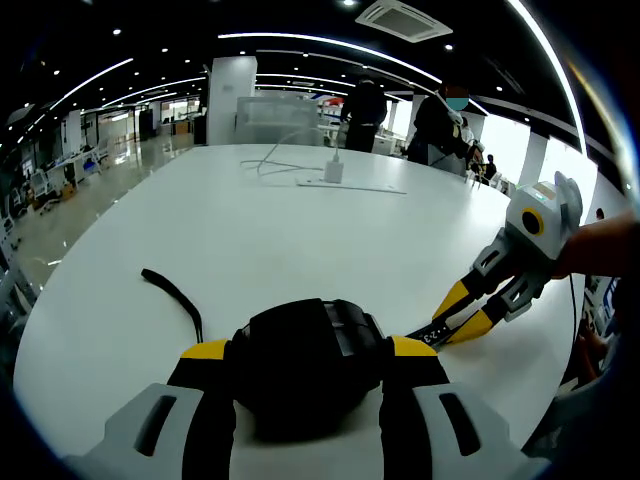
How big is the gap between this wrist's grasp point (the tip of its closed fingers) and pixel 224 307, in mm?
111

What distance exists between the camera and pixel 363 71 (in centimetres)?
404.5

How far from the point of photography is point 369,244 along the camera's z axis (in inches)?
11.83

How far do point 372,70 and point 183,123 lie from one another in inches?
188.32

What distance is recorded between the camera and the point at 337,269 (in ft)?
0.81

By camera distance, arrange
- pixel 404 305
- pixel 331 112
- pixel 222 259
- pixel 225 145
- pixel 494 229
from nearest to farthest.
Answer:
pixel 404 305
pixel 222 259
pixel 494 229
pixel 225 145
pixel 331 112

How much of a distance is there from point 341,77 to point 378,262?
21.280 ft

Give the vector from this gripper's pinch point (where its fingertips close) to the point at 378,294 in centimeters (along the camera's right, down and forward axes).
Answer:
(6.5, -0.2, 10.4)

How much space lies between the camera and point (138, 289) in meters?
0.17

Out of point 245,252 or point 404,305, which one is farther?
point 245,252

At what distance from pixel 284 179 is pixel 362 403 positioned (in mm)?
476

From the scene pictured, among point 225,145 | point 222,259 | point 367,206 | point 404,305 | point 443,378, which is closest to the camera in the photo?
point 443,378

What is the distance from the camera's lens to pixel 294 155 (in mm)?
746

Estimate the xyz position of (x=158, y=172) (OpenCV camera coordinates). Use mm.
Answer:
(-493, -221, 502)

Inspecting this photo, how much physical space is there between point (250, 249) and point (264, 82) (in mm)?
6256

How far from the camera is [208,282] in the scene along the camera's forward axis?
202 mm

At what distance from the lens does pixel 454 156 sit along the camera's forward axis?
1154 millimetres

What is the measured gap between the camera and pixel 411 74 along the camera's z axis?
142.90 inches

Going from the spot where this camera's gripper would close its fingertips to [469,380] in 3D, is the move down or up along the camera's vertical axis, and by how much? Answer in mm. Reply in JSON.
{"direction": "down", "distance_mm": 73}

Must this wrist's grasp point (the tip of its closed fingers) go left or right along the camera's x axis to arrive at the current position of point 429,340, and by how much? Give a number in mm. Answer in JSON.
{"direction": "right", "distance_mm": 102}

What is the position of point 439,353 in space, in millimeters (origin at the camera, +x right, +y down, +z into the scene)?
(119, 106, 158)

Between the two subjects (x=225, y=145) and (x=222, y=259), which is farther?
(x=225, y=145)

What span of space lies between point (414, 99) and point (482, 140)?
2.30 metres

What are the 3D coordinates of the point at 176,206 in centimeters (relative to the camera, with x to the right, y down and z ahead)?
(-25.9, -6.8, 33.0)

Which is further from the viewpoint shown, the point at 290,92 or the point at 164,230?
the point at 290,92

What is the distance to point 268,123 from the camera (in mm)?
965

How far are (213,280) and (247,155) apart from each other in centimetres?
62.1
